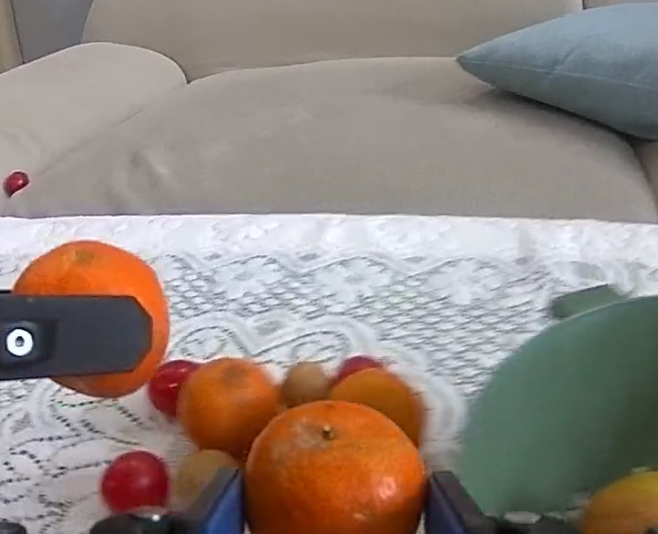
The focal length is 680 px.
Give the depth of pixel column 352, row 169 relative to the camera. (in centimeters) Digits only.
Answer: 64.5
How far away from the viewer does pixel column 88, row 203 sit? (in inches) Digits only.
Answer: 27.0
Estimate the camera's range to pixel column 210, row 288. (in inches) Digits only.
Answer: 18.5
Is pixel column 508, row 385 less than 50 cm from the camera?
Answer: Yes
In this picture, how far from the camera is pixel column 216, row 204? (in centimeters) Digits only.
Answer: 62.5
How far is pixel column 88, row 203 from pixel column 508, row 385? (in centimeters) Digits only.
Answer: 56.9
